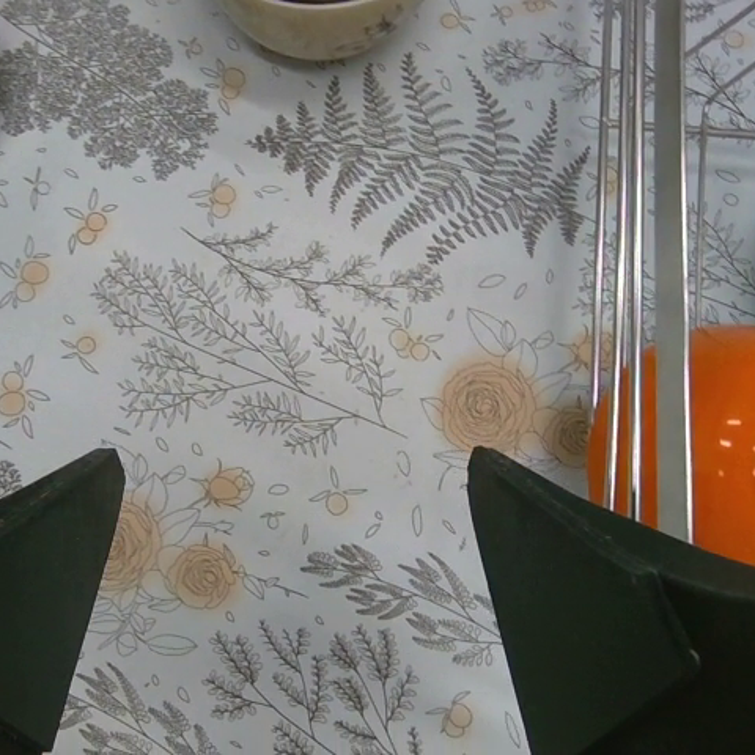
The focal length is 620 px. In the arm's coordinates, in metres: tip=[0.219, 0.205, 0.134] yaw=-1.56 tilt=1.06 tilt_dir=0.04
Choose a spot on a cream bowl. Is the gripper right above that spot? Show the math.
Cream bowl: pixel (293, 30)
Spot straight below the gripper: (310, 481)
Offset right in the picture ≈ -0.004 m
Offset up in the picture ≈ 0.175 m
Picture right, in the arm's axes = (cos(yaw), sin(yaw)) = (cos(-1.56), sin(-1.56)) = (0.011, -1.000)
Picture up, in the arm's axes = (-sin(yaw), cos(yaw)) = (1.000, 0.011)
Move = offset right × picture right + offset up × picture up = -0.004 × (0.011, -1.000) + 0.175 × (1.000, 0.011) = (0.175, 0.006) m
Target = tip + move = (0.219, 0.205) + (0.175, 0.006) = (0.394, 0.211) m
Length of the move = √(0.175² + 0.006²) = 0.175 m
Lined up (within 0.02 m)? 0.175 ≥ 0.02, so no
